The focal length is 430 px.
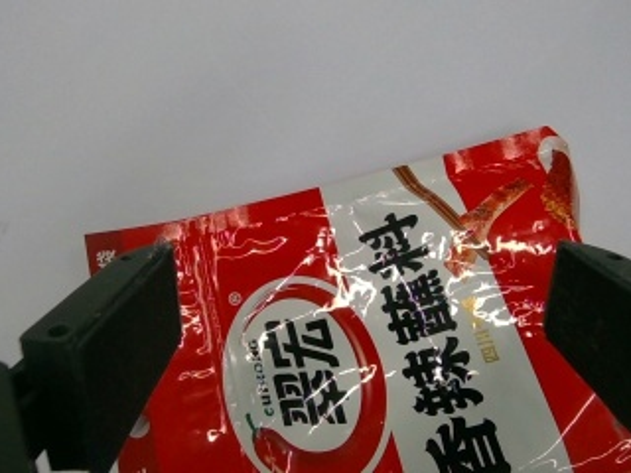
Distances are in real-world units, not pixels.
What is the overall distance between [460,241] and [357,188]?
5.1cm

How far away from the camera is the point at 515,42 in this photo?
0.763ft

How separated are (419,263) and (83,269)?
0.150 metres

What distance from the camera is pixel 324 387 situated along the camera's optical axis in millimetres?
170

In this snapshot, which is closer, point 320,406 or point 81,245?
point 320,406

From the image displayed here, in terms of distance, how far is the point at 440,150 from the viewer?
21.1 cm

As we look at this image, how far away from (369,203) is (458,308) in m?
0.059

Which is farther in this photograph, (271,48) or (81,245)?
(271,48)

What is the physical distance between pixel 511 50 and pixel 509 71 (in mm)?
15

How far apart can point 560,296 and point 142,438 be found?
0.498 feet

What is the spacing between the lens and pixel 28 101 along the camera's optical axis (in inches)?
8.98

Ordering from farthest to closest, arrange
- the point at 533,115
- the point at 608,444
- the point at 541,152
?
the point at 533,115, the point at 541,152, the point at 608,444

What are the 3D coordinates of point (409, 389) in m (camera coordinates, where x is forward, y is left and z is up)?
(0.168, -0.037, -0.060)

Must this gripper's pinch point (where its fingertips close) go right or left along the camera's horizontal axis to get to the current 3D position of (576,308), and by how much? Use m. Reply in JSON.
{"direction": "right", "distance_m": 0.043}

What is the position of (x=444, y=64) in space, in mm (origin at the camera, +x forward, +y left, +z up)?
(229, -69, 93)

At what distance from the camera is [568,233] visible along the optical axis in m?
0.167

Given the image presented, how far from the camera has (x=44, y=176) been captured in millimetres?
212

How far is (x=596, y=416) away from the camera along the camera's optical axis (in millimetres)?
151

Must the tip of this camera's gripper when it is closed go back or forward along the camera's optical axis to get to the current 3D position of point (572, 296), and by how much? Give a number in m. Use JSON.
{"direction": "back", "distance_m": 0.026}

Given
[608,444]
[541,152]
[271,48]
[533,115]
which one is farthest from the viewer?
[271,48]

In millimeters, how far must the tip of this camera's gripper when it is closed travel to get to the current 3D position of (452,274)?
78

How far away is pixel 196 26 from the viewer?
24.3 cm

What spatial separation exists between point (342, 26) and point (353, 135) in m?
0.072

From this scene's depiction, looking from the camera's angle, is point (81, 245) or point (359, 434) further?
point (81, 245)

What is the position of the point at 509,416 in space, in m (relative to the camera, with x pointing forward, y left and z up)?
(0.157, -0.072, -0.067)

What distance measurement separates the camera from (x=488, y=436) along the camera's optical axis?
0.157 metres

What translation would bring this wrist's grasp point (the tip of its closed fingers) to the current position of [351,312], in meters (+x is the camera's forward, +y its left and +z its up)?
(0.064, -0.005, -0.024)
